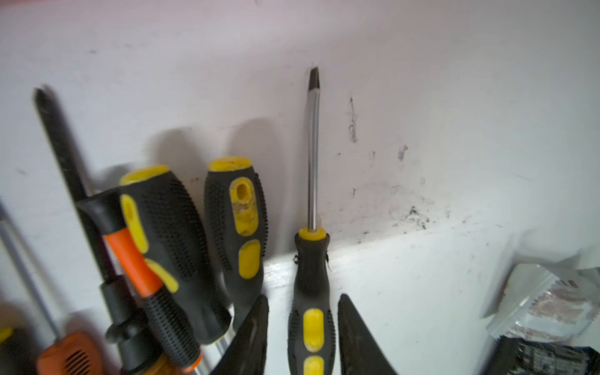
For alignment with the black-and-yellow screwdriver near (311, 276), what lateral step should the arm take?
Right 0.2 inches
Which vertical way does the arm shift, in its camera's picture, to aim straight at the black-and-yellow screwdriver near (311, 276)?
Up
